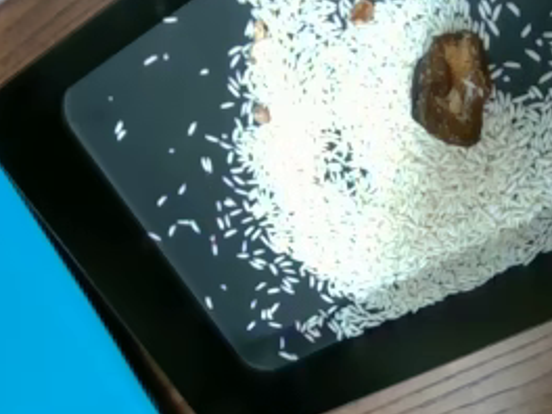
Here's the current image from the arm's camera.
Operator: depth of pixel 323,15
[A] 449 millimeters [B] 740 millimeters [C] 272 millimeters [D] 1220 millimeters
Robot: C
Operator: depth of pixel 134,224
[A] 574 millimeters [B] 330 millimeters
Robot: B
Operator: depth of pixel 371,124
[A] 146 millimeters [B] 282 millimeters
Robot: B
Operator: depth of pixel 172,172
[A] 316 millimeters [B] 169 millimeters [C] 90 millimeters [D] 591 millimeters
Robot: A
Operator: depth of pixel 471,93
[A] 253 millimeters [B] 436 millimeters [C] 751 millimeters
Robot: A
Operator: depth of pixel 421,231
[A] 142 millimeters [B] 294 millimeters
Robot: B
